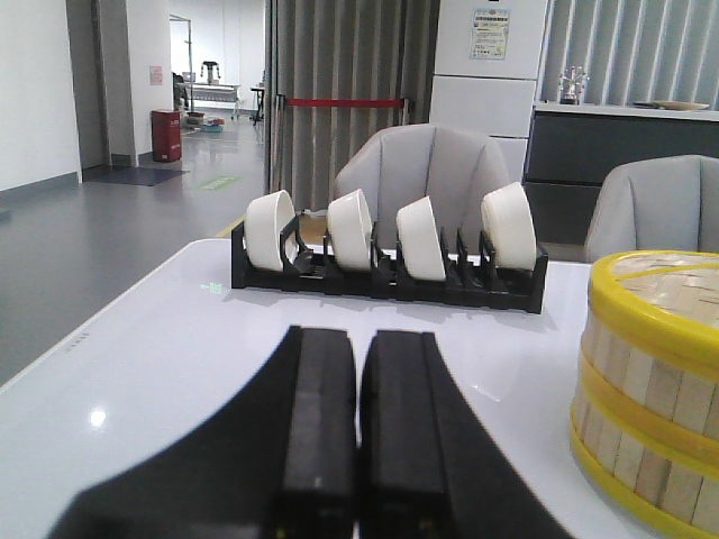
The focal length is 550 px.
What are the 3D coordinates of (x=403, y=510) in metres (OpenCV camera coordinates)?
(0.006, 0.035, 0.073)

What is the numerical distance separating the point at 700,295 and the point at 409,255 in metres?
0.370

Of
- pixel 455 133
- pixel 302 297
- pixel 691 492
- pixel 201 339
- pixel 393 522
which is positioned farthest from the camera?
pixel 455 133

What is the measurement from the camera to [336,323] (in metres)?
0.642

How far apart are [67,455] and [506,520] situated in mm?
420

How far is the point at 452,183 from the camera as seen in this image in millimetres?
1496

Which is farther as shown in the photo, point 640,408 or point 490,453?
point 640,408

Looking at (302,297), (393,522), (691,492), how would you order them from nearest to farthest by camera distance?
(393,522), (691,492), (302,297)

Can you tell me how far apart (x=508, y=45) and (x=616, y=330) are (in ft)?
9.219

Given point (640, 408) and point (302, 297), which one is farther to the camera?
point (302, 297)

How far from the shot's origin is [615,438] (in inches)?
15.10

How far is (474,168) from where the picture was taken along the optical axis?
1.461m

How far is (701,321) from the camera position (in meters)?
0.339

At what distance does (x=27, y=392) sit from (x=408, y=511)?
0.504 m

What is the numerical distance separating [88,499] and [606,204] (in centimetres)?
108.0

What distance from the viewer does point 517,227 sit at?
2.258 feet

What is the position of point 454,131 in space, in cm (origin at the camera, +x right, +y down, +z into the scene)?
(26.0, -31.2, 152.6)

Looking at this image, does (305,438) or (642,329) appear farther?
(642,329)

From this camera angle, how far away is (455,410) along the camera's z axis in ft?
0.297

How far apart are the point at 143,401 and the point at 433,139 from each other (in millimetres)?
1211

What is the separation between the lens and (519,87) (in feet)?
9.700

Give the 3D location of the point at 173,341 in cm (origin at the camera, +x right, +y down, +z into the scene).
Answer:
(-19.5, 10.1, 57.6)

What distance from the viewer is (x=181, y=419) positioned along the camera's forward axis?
0.450m
